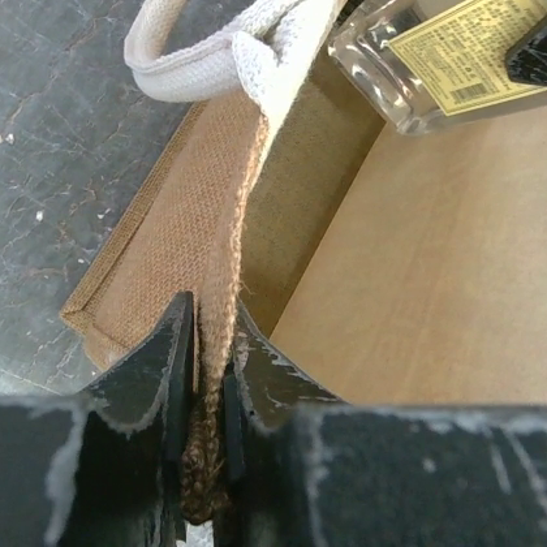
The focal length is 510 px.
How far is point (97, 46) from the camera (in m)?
0.338
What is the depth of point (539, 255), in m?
0.219
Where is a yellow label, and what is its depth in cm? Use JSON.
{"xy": [453, 41], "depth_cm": 21.5}
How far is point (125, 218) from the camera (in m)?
0.330
